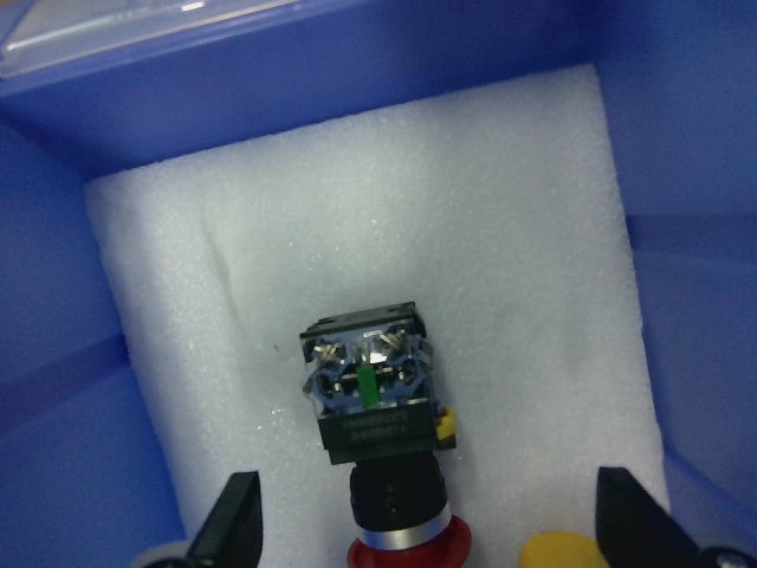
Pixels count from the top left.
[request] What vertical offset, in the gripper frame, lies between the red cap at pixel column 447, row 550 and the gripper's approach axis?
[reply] Go 21 mm down.
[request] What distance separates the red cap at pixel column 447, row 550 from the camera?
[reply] 163 mm, roughly.
